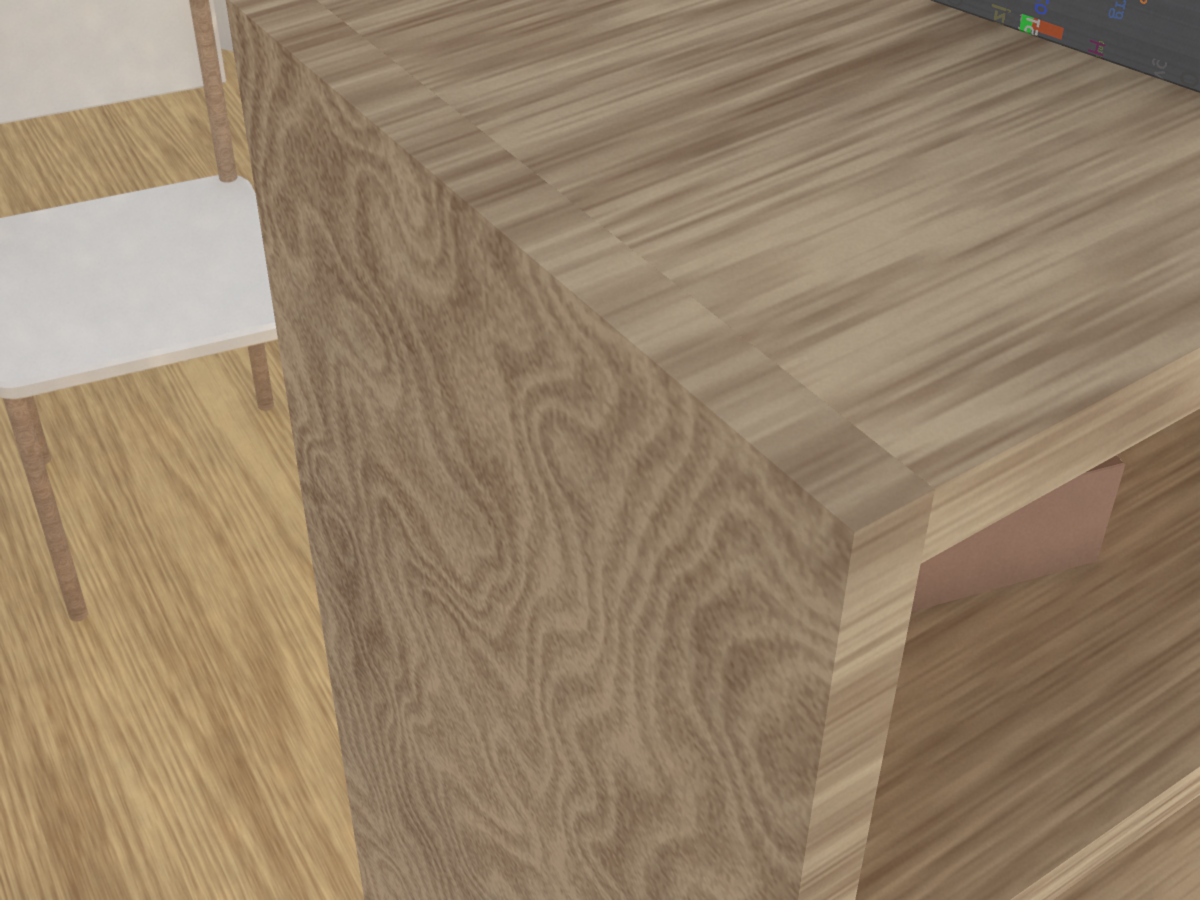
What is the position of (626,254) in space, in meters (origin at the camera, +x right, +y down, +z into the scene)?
(0.004, -0.032, 0.264)

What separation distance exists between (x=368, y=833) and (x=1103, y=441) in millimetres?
321

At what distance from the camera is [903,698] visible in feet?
1.241

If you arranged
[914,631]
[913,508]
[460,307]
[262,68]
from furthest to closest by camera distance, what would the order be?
[914,631] → [262,68] → [460,307] → [913,508]

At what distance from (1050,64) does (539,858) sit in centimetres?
20.6

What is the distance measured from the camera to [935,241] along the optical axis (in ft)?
0.879

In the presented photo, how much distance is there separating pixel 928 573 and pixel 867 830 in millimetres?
128

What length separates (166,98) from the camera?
3.638 m

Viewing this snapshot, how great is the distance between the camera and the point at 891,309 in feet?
0.832

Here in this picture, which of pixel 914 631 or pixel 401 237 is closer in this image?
pixel 401 237

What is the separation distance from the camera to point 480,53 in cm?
31.6

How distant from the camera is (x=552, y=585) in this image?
30.7 cm

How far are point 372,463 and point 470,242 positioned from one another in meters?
0.100

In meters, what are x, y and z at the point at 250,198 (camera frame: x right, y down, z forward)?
(-0.534, -0.384, 2.486)

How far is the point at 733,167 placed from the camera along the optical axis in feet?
0.934

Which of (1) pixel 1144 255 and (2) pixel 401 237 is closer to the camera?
(1) pixel 1144 255

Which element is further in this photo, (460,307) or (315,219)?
(315,219)

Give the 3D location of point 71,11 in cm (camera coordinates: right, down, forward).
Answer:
(-73.8, -61.3, 227.4)

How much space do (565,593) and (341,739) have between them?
20.6 cm

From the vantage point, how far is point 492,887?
41.6 cm

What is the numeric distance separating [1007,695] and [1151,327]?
15.0 centimetres

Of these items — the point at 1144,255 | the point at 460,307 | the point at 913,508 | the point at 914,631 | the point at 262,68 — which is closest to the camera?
the point at 913,508

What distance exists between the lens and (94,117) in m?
3.573
